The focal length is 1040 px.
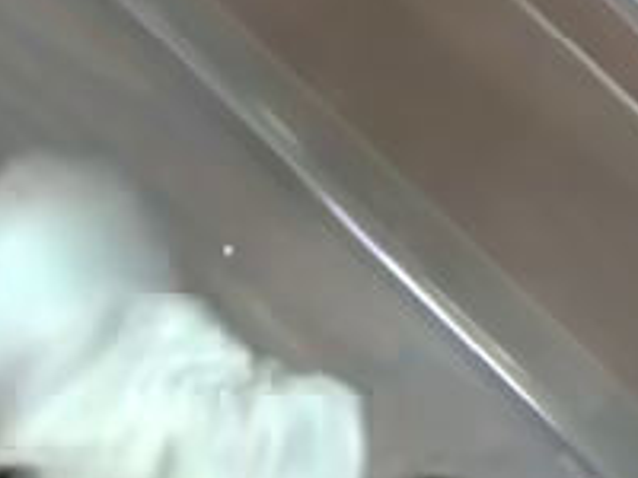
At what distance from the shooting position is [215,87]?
25.9 cm

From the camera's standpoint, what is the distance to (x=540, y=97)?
203 millimetres

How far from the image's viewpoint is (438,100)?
0.733 feet

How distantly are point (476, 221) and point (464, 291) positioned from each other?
2.3cm

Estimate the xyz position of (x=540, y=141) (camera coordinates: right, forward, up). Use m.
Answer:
(0.044, 0.212, 0.020)

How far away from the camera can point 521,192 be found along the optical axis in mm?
228

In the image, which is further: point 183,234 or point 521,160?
point 183,234

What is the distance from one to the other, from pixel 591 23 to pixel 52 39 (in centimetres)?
12.9

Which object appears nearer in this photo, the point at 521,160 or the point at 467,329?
the point at 521,160

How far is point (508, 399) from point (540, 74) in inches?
3.77

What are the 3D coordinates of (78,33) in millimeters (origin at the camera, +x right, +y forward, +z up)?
(-60, 250, 51)

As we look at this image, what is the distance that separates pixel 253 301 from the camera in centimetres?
24.6

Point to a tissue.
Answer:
(141, 425)

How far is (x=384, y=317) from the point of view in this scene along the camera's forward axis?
258 mm

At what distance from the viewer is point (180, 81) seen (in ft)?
0.841

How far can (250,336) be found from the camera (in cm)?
24.3
